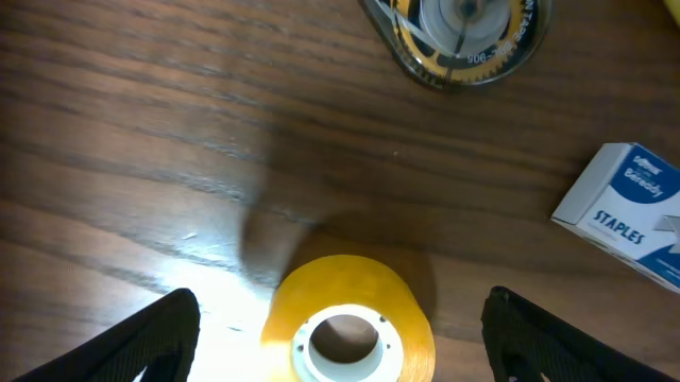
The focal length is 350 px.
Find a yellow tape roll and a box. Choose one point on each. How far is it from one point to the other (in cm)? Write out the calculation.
Yellow tape roll: at (347, 281), depth ≈ 10.6 cm
Box: at (619, 206), depth ≈ 10.6 cm
Difference in the image plane ≈ 8.8 cm
Depth difference = 10.6 - 10.6 = 0.0 cm
Distance = √(difference in the image plane² + depth difference²) = √(8.8² + 0.0²) = 8.8 cm
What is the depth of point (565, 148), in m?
0.119
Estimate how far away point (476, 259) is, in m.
0.123
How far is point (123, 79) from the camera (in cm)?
11.2
